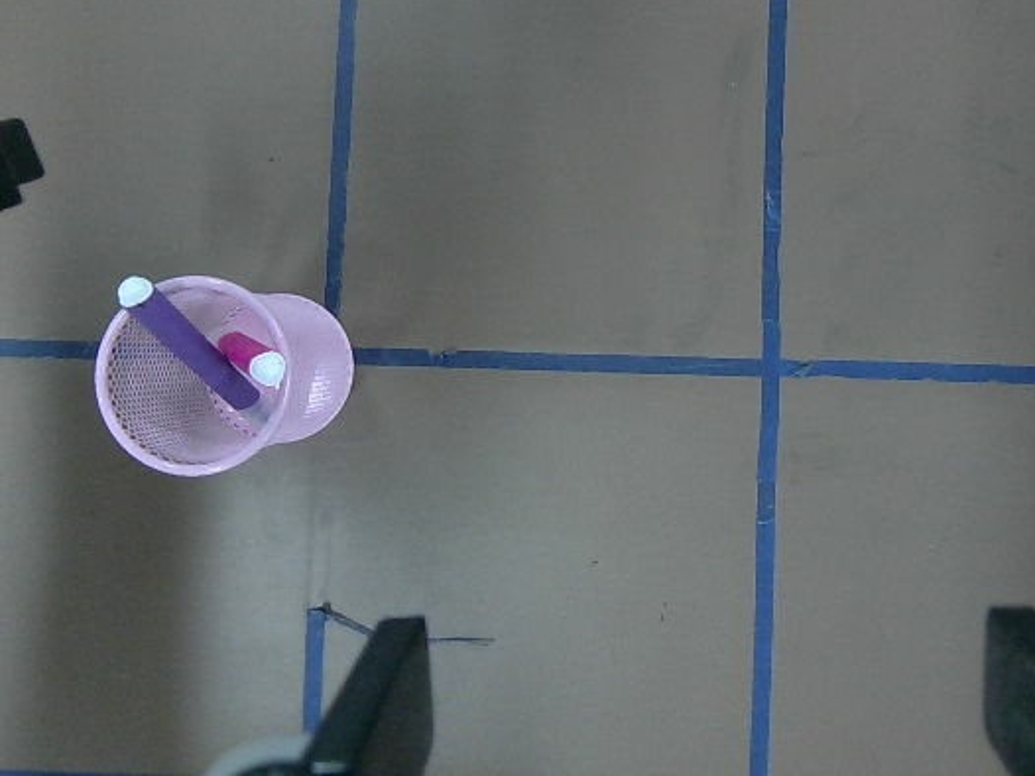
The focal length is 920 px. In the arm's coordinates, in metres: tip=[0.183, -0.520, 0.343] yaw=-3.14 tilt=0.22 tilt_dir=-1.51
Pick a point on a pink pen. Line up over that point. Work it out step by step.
Pink pen: at (250, 357)
Spot straight below the gripper: (667, 473)
Gap right in the picture ≈ -0.194 m
Gap up in the picture ≈ 0.064 m
Picture right, in the arm's axes = (cos(yaw), sin(yaw)) = (cos(-3.14), sin(-3.14)) = (-1.000, -0.002)
Picture up, in the arm's axes = (-sin(yaw), cos(yaw)) = (0.002, -1.000)
Move = gap right × picture right + gap up × picture up = -0.194 × (-1.000, -0.002) + 0.064 × (0.002, -1.000) = (0.194, -0.064) m
Goal = tip + move = (0.183, -0.520) + (0.194, -0.064) = (0.377, -0.584) m
Length of the move = √(0.194² + (-0.064)²) = 0.204 m
Lined up to begin with (within 0.02 m)? 0.204 ≥ 0.02, so no
